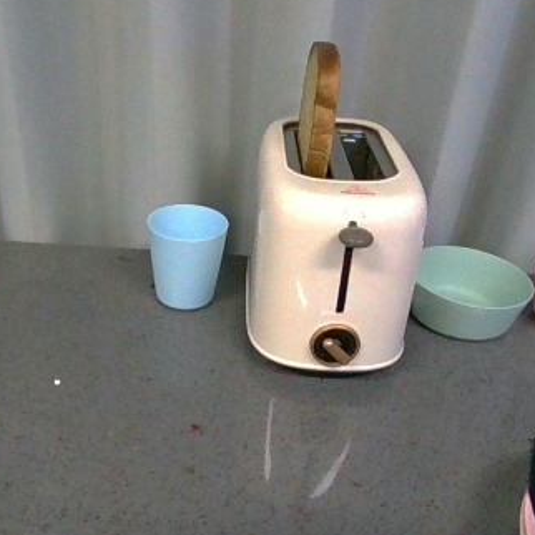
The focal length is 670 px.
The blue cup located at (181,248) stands 0.082 m high.
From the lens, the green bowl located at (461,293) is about 0.709 m away.
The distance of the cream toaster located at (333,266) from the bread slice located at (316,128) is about 0.116 m.
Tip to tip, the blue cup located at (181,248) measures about 0.106 m.
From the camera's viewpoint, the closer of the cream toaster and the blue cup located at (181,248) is the cream toaster.
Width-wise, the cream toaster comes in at 0.131 m.
